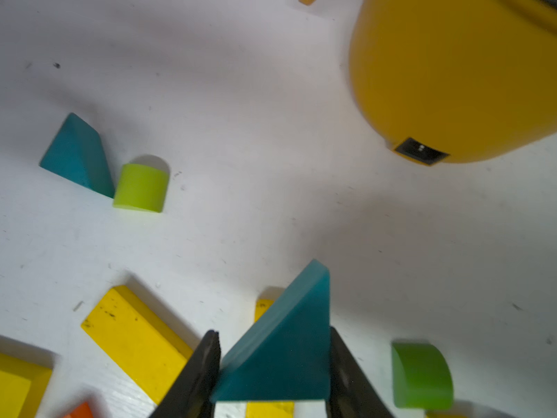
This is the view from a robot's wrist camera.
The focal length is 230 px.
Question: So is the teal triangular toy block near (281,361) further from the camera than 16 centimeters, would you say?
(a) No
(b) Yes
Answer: a

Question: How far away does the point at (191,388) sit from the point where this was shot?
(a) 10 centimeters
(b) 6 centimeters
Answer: b

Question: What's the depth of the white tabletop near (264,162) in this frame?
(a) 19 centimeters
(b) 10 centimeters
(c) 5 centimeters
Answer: a

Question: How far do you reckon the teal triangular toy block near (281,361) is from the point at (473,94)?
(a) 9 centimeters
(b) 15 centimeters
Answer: b

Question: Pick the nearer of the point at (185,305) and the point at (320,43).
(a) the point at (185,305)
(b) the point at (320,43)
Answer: a

